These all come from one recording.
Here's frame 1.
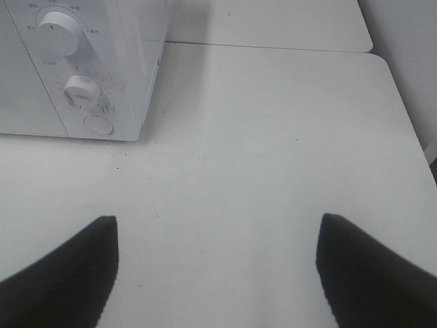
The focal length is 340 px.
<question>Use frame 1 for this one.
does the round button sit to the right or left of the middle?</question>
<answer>left</answer>
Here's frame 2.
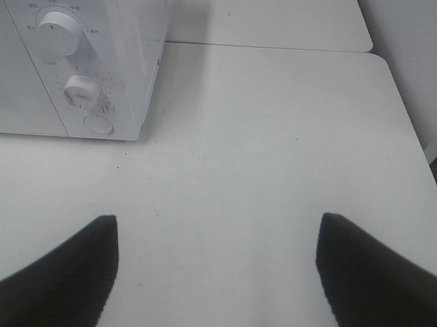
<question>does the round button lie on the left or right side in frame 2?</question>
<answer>left</answer>
